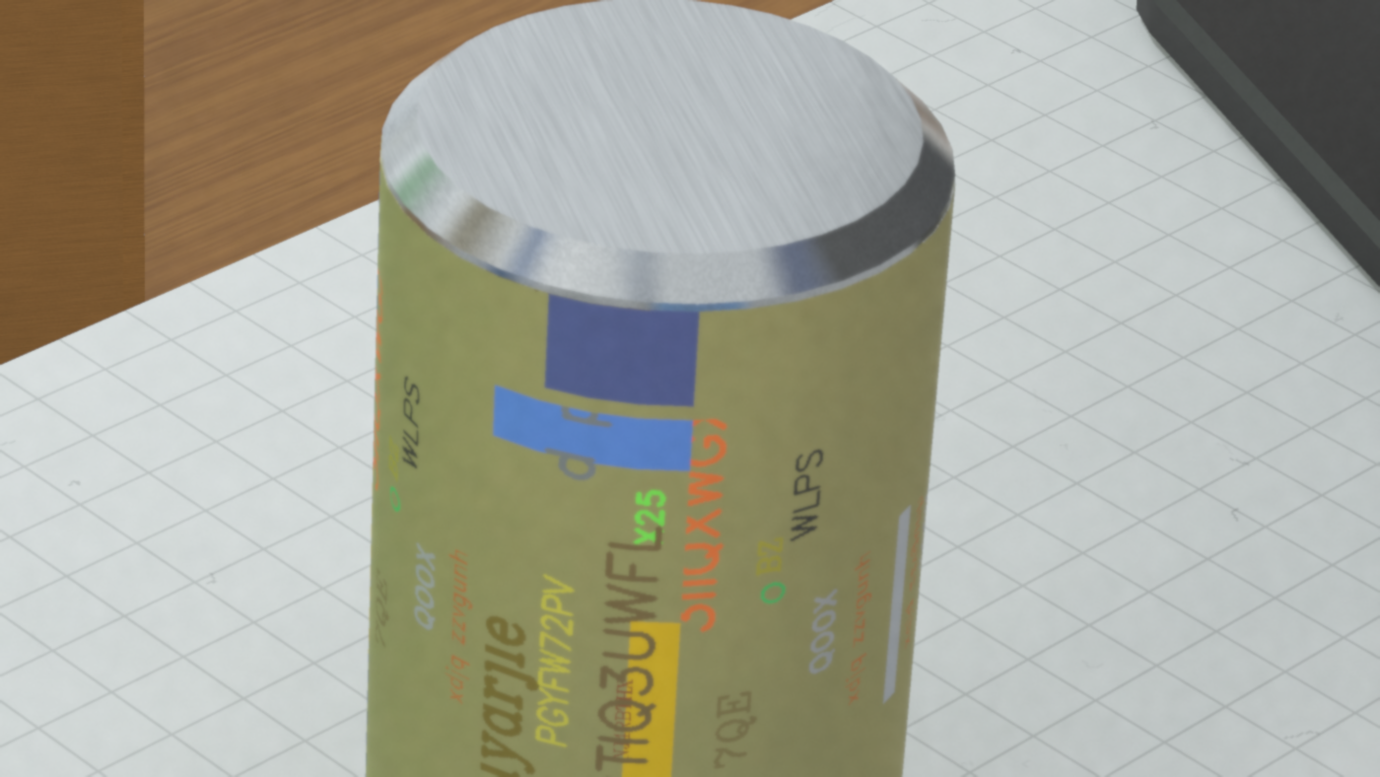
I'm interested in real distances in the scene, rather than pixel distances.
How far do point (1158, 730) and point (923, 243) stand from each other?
0.468 ft

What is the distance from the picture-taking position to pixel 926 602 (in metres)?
0.765

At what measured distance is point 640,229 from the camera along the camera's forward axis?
609 millimetres

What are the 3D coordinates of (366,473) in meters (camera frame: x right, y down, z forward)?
(-0.046, 0.012, 0.785)

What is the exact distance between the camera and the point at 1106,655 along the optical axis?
0.756 m

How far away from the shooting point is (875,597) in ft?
2.104

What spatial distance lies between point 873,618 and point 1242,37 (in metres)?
0.265

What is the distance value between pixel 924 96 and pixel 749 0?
133.9 centimetres

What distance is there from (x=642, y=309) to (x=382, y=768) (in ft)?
0.284

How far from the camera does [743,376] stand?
2.002 feet

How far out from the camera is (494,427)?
2.032 ft

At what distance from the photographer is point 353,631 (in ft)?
2.467

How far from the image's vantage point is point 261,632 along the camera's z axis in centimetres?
75.1

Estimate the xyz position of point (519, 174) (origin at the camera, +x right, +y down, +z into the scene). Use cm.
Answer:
(-1.9, -2.4, 61.8)

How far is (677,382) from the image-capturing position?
609mm

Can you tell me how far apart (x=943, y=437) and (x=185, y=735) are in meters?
0.131

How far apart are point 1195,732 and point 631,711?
132mm

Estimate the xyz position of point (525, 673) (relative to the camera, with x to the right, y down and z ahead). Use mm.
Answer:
(-19, 33, 634)
